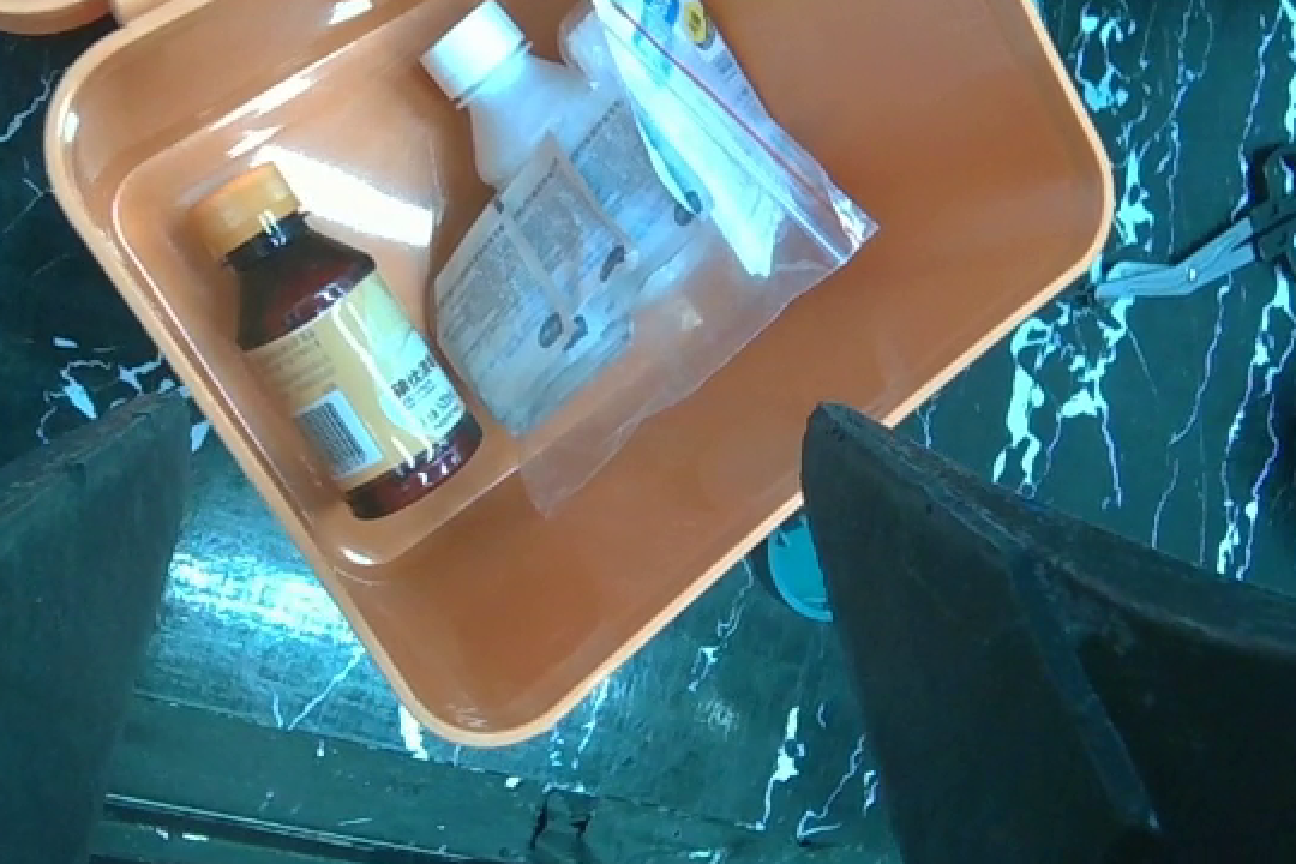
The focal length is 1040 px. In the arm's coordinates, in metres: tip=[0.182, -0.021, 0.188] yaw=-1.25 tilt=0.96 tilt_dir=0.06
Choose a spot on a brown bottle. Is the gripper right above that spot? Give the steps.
Brown bottle: at (337, 351)
Where the gripper would land: (323, 383)
Gap right in the image ≈ 0.003 m
Gap up in the image ≈ 0.009 m
Image right, in the arm's axes = (cos(yaw), sin(yaw)) = (cos(-1.25), sin(-1.25)) = (0.315, -0.949)
Image up, in the arm's axes = (-sin(yaw), cos(yaw)) = (0.949, 0.315)
Move = gap right * image right + gap up * image up = 0.003 * (0.315, -0.949) + 0.009 * (0.949, 0.315) = (0.009, 0.000) m
New position = tip + move = (0.182, -0.021) + (0.009, 0.000) = (0.191, -0.021) m
Distance to move = sqrt(0.009^2 + 0.000^2) = 0.009 m
Lined up (within 0.02 m)? 0.009 < 0.02, so yes
